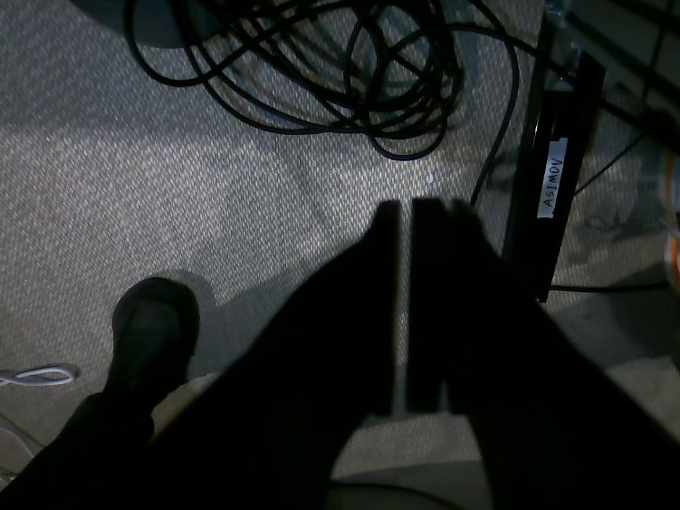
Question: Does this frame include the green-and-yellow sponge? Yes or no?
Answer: No.

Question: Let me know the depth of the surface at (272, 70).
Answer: 64.1 centimeters.

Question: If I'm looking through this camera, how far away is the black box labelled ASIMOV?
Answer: 59.4 centimeters.

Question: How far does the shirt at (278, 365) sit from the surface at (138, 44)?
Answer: No shirt visible.

